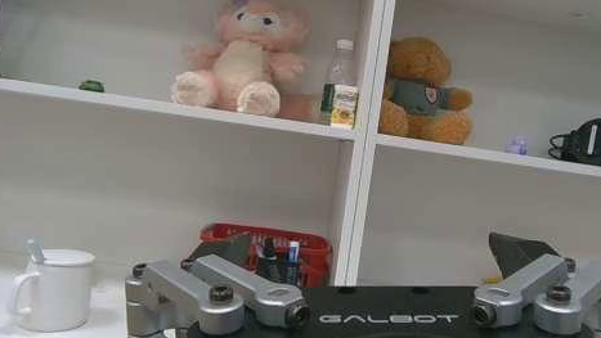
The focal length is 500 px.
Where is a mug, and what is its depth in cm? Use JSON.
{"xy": [54, 288], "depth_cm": 67.5}
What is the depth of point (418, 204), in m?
1.121
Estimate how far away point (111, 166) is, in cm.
104.3
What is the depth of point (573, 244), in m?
1.158
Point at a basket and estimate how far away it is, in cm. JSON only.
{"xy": [270, 251], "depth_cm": 84.3}
